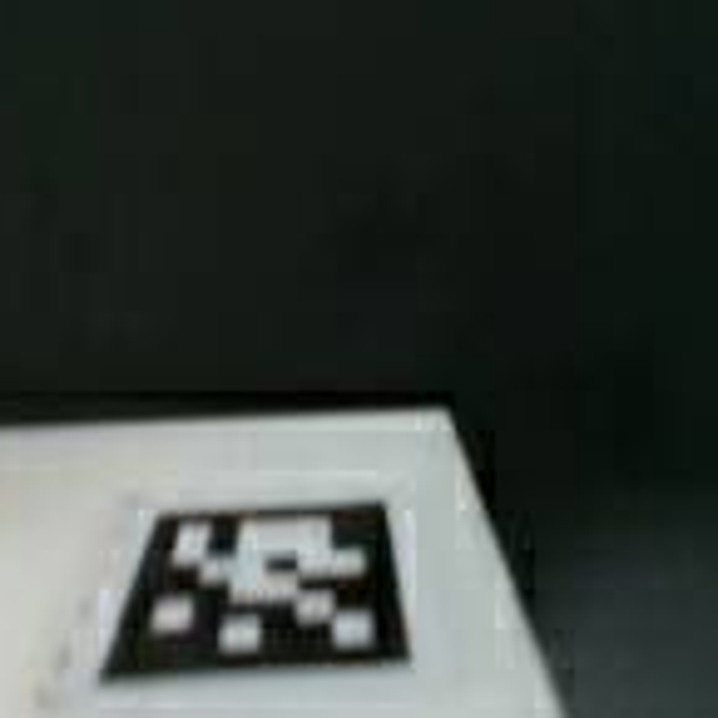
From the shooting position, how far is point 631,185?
0.281 feet

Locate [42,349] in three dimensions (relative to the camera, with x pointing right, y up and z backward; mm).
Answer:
(-35, 1, -87)

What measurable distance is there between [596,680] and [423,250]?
0.035 metres

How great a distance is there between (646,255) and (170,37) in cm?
5.3

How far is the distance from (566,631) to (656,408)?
0.057ft

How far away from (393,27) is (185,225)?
2.5cm

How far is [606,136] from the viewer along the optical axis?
0.279 ft

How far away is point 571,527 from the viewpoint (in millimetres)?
90

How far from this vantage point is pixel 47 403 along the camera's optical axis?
88 millimetres

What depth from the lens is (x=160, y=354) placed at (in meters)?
0.087

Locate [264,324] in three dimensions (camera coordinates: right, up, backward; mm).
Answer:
(-10, 2, -87)

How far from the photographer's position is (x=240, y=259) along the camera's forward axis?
0.086 meters

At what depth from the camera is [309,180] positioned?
3.36 inches

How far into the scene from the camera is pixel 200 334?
8.7cm

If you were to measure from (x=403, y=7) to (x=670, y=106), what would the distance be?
2.9 centimetres

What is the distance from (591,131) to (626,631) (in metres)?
0.033

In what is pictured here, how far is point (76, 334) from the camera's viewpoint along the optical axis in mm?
87

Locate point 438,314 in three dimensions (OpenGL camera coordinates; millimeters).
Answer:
(9, 3, -87)
